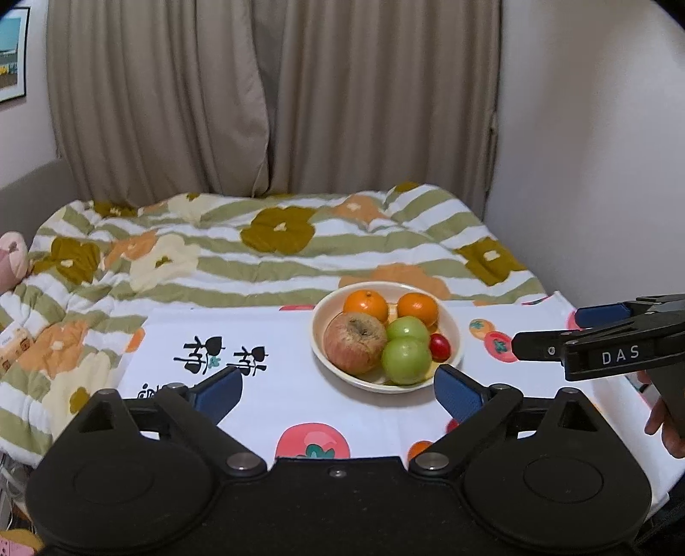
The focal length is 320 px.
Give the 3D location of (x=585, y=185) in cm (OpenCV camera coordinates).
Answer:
(79.7, -35.9, 74.8)

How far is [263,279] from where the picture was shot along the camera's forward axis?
86.5cm

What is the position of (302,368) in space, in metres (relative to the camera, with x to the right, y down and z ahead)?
(-0.043, 0.088, 0.383)

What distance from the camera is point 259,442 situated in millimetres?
300

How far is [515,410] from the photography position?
0.08 metres

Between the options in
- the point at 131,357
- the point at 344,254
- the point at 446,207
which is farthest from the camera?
the point at 446,207

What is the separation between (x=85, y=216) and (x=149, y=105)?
1.800ft

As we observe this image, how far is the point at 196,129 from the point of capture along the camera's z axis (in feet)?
3.70

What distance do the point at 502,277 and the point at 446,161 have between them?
78.0cm

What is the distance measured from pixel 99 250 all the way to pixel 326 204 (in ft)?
3.02

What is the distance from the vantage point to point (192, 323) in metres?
0.44

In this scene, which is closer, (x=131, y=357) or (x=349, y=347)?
(x=349, y=347)

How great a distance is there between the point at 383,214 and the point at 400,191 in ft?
0.46

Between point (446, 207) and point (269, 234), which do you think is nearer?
point (269, 234)

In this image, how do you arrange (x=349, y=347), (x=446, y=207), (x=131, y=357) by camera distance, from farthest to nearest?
(x=446, y=207)
(x=131, y=357)
(x=349, y=347)

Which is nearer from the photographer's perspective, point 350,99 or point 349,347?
point 349,347

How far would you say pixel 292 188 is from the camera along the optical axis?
4.510 feet

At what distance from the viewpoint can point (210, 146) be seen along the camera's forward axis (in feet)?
3.83

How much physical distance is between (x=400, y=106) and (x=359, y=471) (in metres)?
1.44

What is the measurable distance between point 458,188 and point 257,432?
4.853 feet

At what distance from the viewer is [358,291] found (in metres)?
0.42

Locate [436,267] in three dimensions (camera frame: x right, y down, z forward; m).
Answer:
(0.275, -0.083, 0.861)

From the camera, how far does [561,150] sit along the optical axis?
828 millimetres
